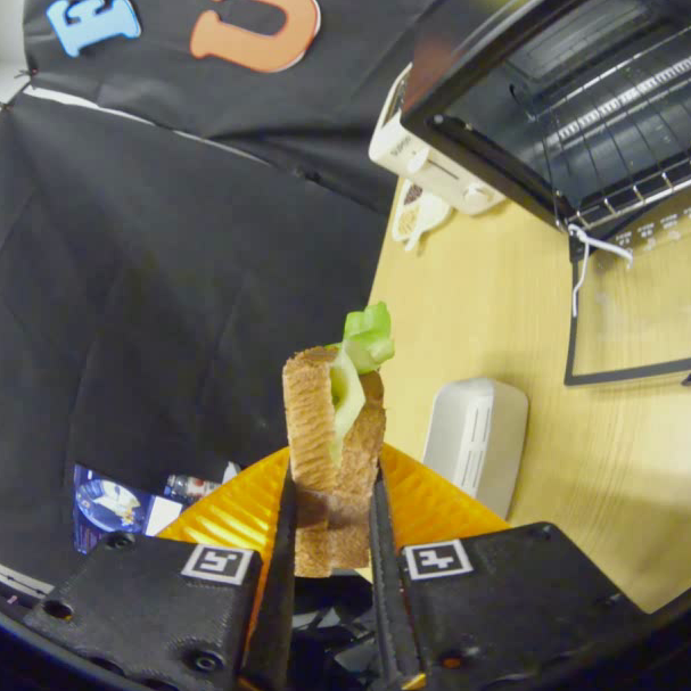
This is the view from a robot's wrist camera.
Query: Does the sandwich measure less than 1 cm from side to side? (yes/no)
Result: no
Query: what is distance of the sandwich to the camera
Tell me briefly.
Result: About 11.8 cm.
